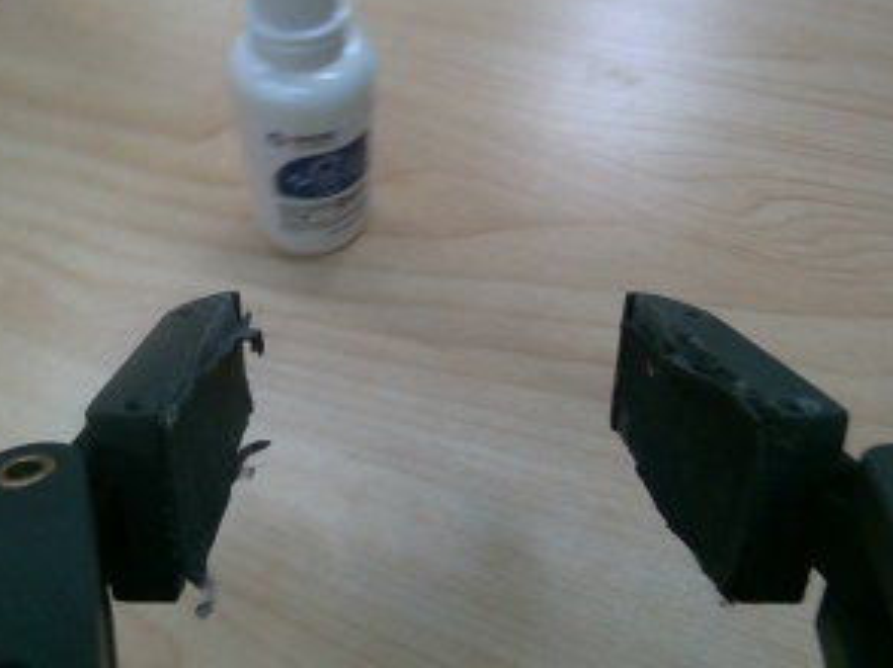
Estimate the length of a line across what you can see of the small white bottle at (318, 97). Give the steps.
True size ≈ 2.7 cm
Opposite edges: (235, 97), (372, 97)
Apparent size = 372 − 235 = 137 px
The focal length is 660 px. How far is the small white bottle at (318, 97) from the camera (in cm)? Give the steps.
Depth = focal length × true size ÷ apparent size = 660 × 2.7 ÷ 137 = 13.0 cm
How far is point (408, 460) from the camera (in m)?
0.14
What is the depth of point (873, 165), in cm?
19.1
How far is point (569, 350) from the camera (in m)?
0.15
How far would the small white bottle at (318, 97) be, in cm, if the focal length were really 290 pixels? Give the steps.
Depth = focal length × true size ÷ apparent size = 290 × 2.7 ÷ 137 = 5.7 cm
